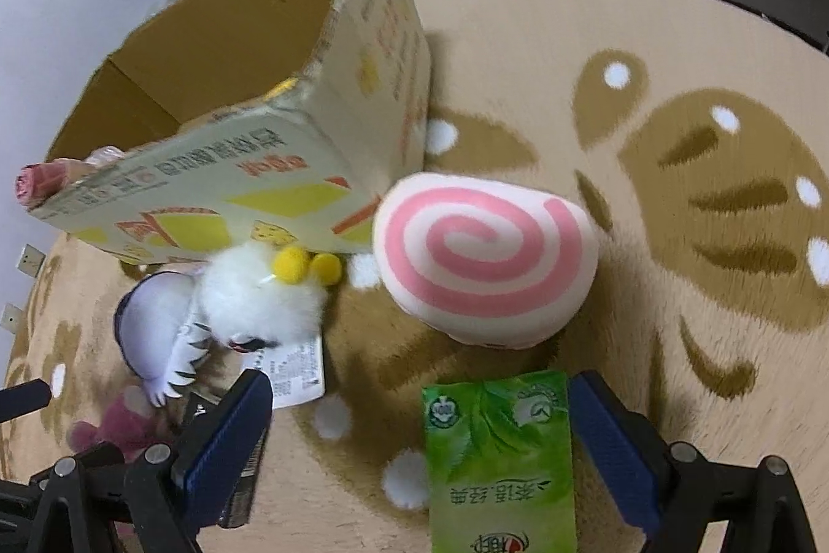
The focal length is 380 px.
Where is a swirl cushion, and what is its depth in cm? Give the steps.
Location: (483, 264)
Endpoints: (373, 248), (594, 277)
Span in the image = sqrt((594 - 373)^2 + (277 - 248)^2) = 223 px
Real span ≈ 7.5 cm
Distance = focal length * real span / span in the image = 380 * 7.5 / 223 = 12.8 cm
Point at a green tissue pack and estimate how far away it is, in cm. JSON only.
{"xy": [501, 467], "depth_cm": 11.3}
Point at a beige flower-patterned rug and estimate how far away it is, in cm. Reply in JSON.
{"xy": [729, 290], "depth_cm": 13.4}
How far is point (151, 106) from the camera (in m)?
0.246
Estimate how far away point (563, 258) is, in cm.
11.3
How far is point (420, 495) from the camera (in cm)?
14.2
